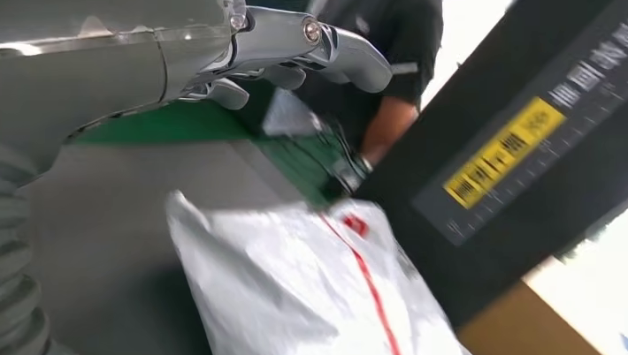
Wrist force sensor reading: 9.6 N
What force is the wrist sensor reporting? 9.6 N
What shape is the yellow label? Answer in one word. Rectangular
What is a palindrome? A palindrome is a word or phrase that reads the same forwards and backwards, such as "level".
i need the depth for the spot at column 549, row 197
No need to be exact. 11 inches
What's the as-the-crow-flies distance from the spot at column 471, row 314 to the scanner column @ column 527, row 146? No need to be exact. 5 inches
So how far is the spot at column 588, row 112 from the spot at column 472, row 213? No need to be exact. 4 inches
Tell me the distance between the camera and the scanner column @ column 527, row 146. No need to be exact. 11 inches
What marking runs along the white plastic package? a thin red line
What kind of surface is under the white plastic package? It is over a flat, dark grey surface.
